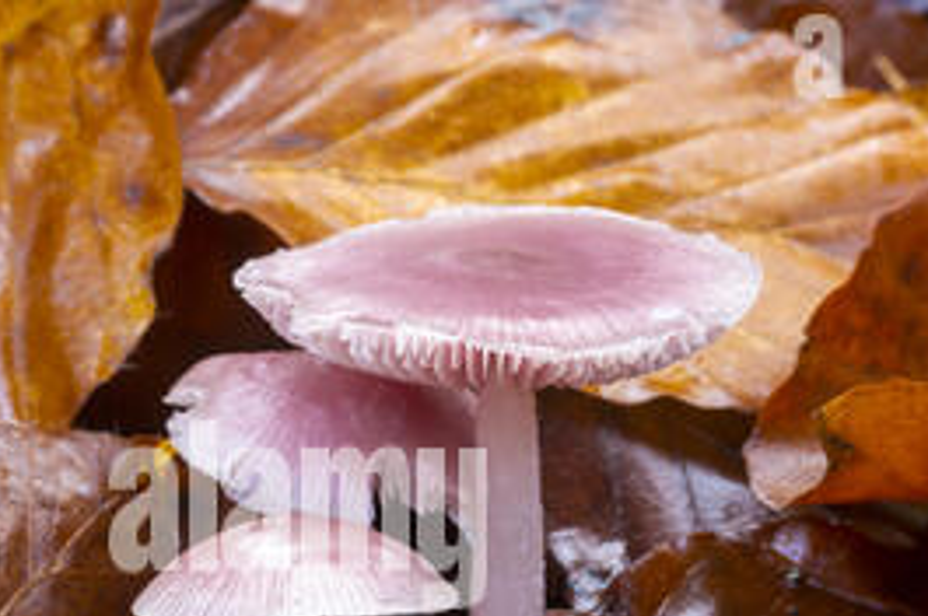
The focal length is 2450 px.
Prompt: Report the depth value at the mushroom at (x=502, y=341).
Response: 21.9 cm

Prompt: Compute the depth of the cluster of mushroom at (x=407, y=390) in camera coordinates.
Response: 24.7 cm

